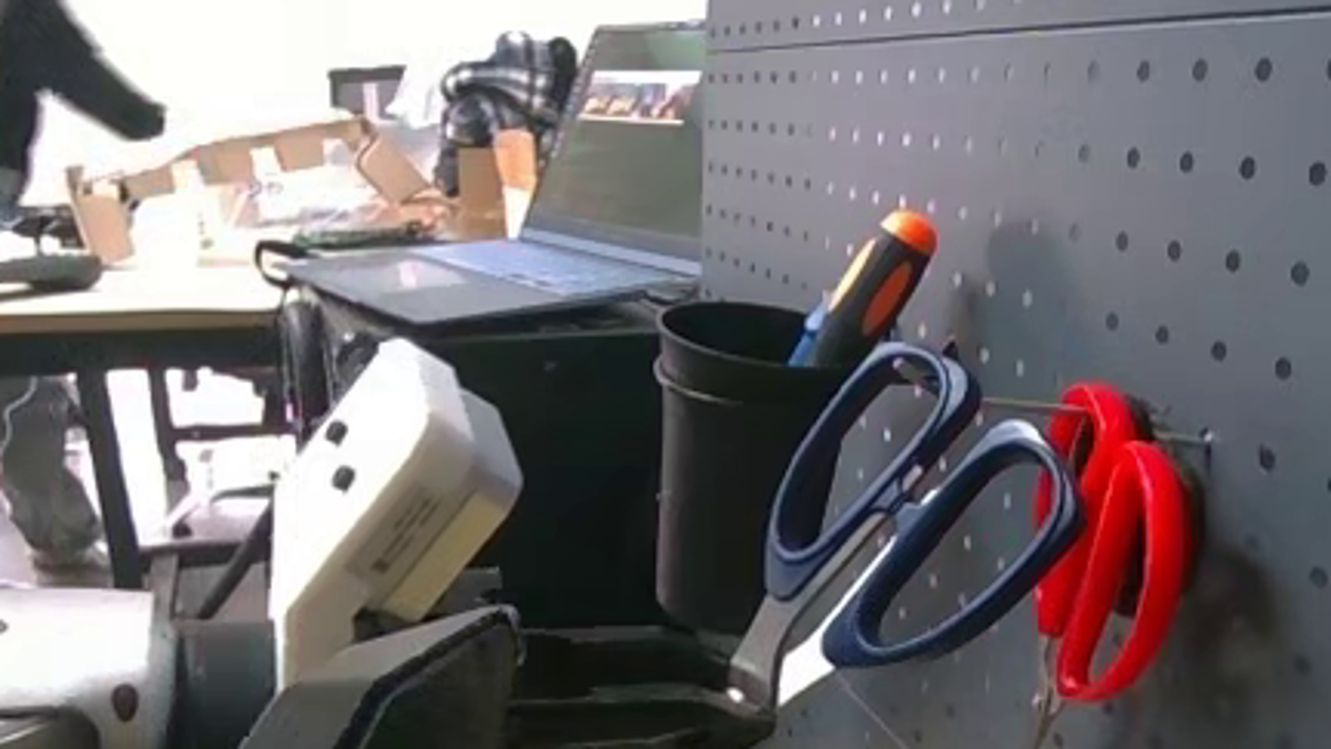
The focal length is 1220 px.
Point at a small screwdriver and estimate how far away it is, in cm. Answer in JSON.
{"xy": [851, 322], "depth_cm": 41.8}
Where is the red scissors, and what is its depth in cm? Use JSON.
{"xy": [1138, 500], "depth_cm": 30.6}
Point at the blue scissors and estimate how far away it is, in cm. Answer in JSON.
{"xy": [811, 556], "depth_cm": 30.9}
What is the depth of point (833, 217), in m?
0.529
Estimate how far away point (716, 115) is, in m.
0.665
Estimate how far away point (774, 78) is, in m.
0.576
